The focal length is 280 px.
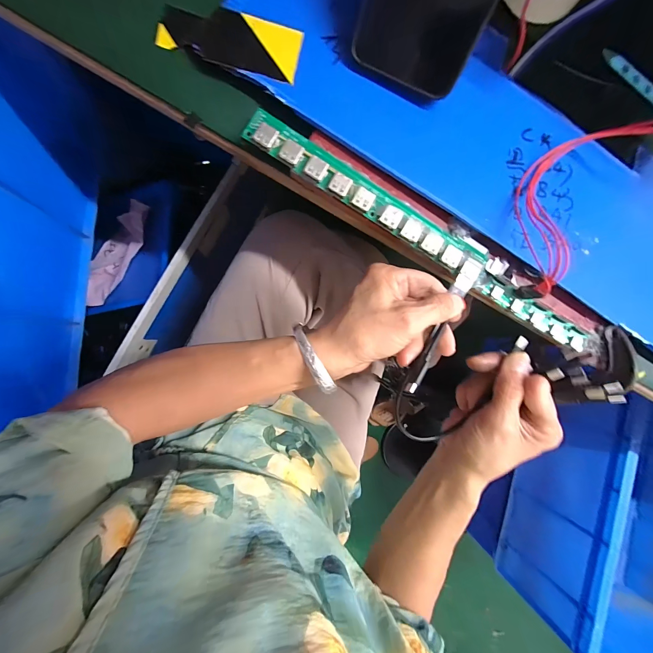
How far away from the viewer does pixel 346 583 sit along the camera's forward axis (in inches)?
8.88

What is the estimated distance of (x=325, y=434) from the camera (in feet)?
1.369

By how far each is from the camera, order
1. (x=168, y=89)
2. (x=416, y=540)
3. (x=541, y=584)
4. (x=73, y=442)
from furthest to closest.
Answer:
(x=541, y=584) > (x=416, y=540) > (x=168, y=89) > (x=73, y=442)

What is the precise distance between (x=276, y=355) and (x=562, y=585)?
59.1cm

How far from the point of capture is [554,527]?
46.2 centimetres

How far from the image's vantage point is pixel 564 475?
0.464 m

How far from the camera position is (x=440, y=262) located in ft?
0.697

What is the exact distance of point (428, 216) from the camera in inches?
8.57

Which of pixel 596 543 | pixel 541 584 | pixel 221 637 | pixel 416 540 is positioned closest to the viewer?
pixel 221 637

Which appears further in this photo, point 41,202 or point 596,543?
point 596,543

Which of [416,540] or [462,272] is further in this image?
[416,540]

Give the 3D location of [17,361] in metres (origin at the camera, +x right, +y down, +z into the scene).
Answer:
(-0.388, 0.044, 0.355)

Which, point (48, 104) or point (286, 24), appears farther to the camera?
point (48, 104)

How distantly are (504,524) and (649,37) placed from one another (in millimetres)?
701

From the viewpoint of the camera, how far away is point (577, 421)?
45.8 cm

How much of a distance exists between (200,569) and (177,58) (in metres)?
0.329

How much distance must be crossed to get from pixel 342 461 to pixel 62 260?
0.486 meters

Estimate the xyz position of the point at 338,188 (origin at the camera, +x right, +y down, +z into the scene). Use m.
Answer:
(0.009, -0.097, 0.199)

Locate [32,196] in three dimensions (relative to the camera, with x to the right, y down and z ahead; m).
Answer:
(-0.334, -0.148, 0.321)

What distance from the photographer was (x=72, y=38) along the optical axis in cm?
19.3

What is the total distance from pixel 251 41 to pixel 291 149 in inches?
3.26

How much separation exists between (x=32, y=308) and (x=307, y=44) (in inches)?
17.37

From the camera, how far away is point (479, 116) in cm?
22.1
